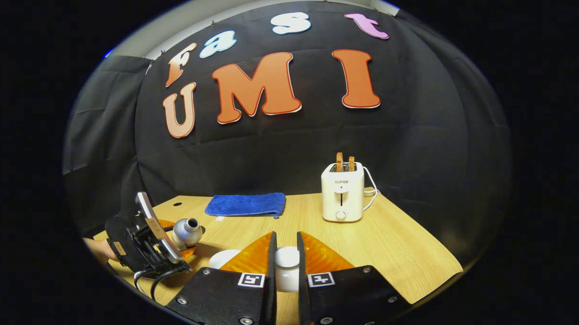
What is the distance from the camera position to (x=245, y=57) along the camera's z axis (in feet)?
1.61

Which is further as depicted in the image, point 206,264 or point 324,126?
point 324,126

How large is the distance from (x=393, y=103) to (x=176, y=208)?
108.9cm

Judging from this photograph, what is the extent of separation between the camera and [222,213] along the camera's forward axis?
505mm

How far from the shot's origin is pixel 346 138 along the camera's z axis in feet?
1.76

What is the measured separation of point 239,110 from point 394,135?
0.64 meters

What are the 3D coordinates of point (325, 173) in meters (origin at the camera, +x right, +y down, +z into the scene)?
(0.102, 0.035, 0.419)

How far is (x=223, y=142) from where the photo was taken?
61.9cm

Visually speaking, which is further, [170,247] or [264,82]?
[264,82]

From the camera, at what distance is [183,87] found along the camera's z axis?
1.871 feet

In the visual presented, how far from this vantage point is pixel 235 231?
1.308 feet

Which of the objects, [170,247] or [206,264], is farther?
[206,264]

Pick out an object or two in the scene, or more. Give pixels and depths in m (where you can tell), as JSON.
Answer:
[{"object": "dark coaster", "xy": [201, 229]}, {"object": "cup", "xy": [224, 258]}, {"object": "white lid", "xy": [287, 264], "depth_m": 0.091}]

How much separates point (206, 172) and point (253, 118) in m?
0.38

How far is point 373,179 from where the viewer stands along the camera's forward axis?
0.56m

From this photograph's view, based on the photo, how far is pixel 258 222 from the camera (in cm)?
45.1

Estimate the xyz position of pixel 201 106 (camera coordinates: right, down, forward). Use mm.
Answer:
(-413, -309, 586)

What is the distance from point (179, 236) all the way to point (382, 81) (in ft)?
2.62
